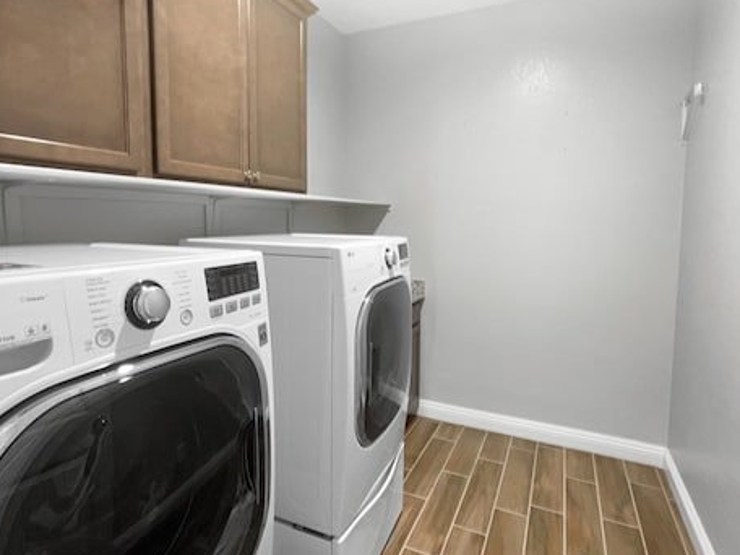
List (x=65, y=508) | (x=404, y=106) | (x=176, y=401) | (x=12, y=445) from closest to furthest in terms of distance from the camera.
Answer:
(x=12, y=445) → (x=65, y=508) → (x=176, y=401) → (x=404, y=106)

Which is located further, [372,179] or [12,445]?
[372,179]

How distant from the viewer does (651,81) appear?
1975 mm

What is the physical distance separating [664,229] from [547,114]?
0.88 meters

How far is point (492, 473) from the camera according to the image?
7.15 feet

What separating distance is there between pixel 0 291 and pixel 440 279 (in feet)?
7.58

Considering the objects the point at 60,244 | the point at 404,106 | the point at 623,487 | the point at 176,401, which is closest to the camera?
the point at 176,401

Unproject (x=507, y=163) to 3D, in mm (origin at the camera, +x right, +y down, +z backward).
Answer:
(830, -700, -2344)

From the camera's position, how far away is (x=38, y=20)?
2.89ft

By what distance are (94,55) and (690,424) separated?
2.61 meters

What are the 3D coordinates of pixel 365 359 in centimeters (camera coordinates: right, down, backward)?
(-1, 26, -130)

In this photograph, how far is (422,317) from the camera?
2.72m

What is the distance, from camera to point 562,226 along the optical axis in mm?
2259

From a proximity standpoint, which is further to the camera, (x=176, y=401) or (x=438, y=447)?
(x=438, y=447)

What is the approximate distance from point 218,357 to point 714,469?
72.3 inches

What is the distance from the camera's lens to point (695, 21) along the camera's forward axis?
1.86 metres

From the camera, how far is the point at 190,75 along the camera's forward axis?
4.16ft

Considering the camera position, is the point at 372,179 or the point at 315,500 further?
the point at 372,179

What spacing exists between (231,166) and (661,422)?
2.53 meters

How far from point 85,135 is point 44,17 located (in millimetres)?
267

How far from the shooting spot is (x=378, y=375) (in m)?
1.45

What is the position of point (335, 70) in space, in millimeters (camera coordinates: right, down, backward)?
(-237, -1427, -2628)

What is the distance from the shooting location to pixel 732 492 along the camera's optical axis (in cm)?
138
